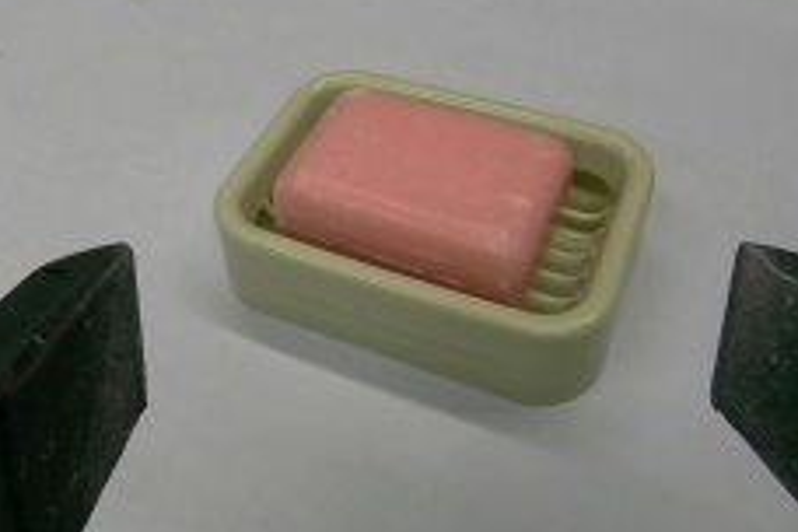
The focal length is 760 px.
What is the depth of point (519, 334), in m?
0.197
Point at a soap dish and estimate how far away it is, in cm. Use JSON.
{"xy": [523, 351], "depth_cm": 20.2}
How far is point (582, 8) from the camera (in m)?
0.335
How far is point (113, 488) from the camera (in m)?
0.211
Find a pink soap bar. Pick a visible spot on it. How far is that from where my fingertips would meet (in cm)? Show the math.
Where the fingertips would meet: at (426, 302), depth ≈ 11.2 cm
Pink soap bar: at (421, 183), depth ≈ 21.1 cm
Forward = object depth − fingertip depth = 21.1 − 11.2 = 9.9 cm
Right of the fingertips ≈ 0.6 cm
Down from the fingertips ≈ -2.7 cm
Total distance = √(forward² + right² + down²) = √(9.9² + 0.6² + (-2.7)²) = 10.3 cm
